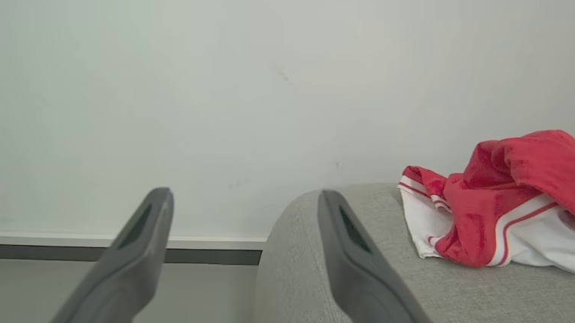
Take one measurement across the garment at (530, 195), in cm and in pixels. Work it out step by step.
Physical size ≈ 11.3 cm
Edges: (520, 137), (544, 266)
Apparent size = √((544 − 520)² + (266 − 137)²) = 131 px
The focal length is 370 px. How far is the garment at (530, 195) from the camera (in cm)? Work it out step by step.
Distance = focal length × physical size / apparent size = 370 × 11.3 / 131 = 31.9 cm
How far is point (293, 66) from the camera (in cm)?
64.9
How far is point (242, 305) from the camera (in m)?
0.74
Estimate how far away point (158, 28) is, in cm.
61.3
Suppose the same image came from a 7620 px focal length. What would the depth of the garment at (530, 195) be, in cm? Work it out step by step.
Distance = focal length × physical size / apparent size = 7620 × 11.3 / 131 = 657.3 cm
